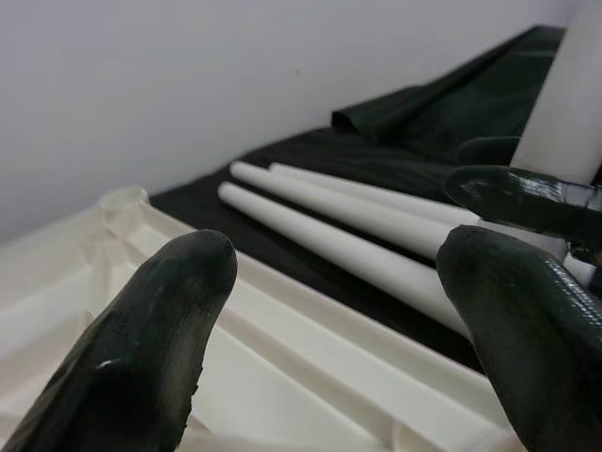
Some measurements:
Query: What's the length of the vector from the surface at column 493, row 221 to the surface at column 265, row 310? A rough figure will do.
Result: 21cm.
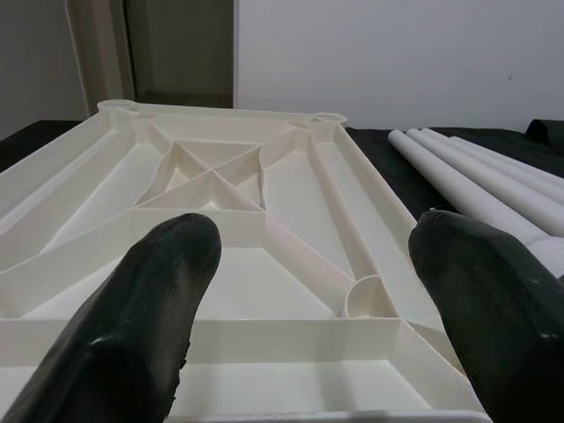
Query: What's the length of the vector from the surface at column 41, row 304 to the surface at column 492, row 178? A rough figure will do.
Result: 42cm.
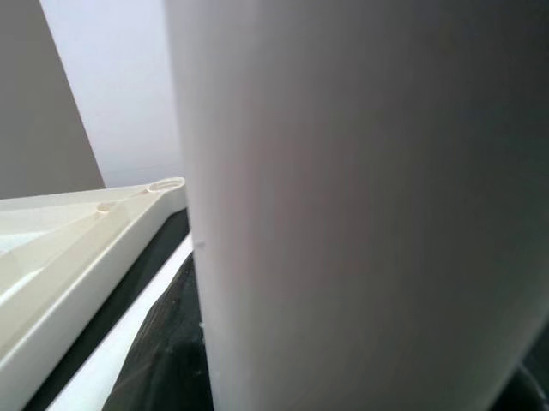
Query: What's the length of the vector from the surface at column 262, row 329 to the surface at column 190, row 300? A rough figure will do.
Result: 2cm.
